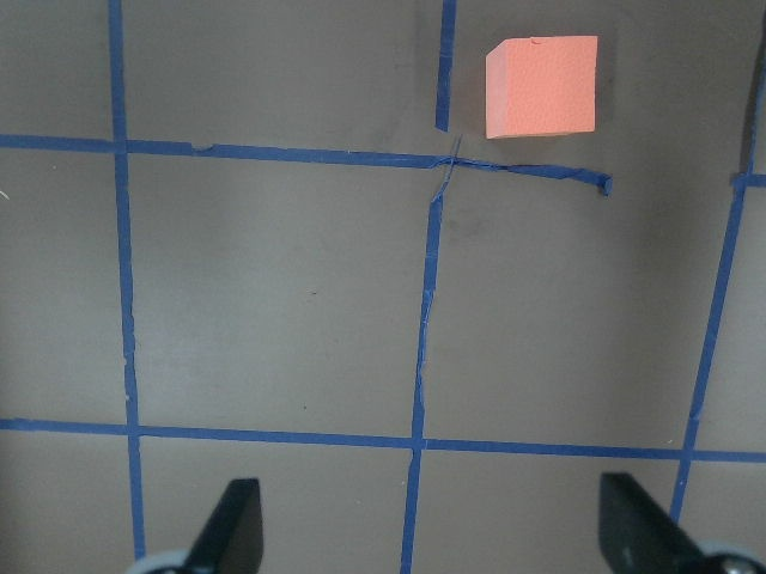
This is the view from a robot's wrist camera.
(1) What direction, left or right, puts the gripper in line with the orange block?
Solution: right
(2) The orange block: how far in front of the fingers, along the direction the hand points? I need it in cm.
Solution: 21.4
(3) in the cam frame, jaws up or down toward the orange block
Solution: up
